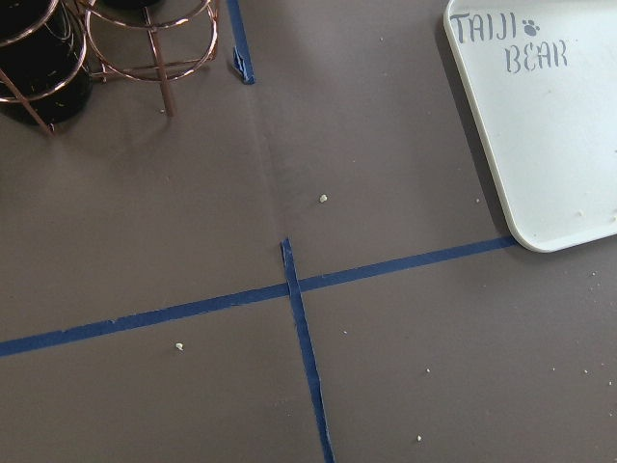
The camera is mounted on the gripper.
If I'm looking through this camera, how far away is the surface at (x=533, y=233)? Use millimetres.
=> 417
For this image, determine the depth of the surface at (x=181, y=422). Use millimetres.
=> 319
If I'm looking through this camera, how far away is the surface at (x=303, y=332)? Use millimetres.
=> 351
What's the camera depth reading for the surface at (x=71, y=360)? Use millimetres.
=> 310
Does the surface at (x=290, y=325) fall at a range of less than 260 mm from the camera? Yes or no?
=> No.
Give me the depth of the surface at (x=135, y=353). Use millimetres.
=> 320
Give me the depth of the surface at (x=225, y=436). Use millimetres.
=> 324
